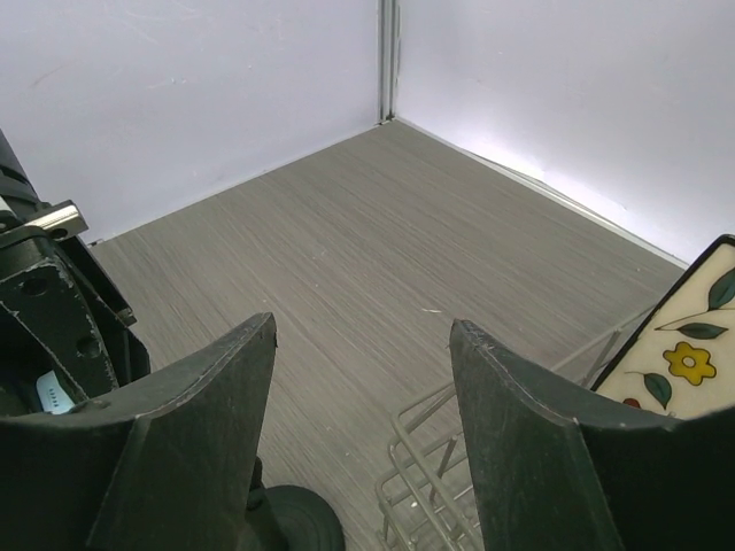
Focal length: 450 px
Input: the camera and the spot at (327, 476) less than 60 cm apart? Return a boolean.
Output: true
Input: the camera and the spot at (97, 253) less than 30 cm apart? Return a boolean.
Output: false
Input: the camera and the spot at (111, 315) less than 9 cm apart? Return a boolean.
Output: false
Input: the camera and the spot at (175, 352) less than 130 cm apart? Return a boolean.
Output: true
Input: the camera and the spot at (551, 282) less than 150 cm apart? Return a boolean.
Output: true
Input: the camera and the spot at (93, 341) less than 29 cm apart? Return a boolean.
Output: true
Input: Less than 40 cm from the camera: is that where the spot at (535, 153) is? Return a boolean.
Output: false
